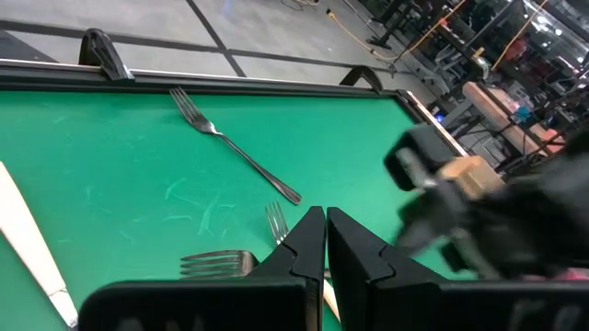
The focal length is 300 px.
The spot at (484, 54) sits 368.0 centimetres from the camera.
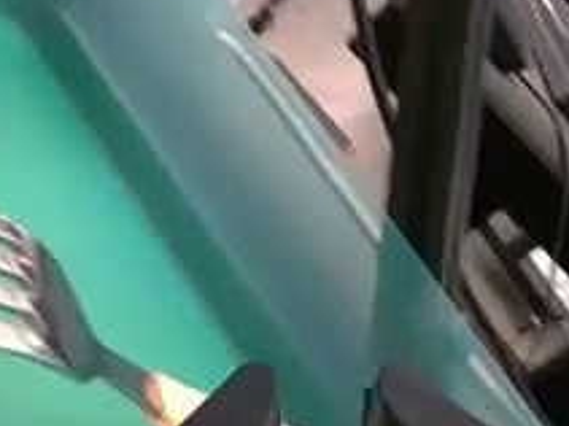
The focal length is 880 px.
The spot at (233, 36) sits 27.1 centimetres from the camera.
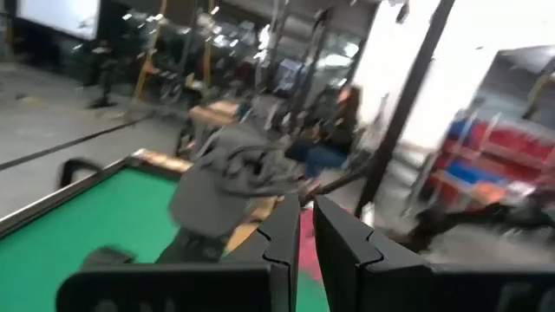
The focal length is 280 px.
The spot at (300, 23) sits 419.6 centimetres from the camera.
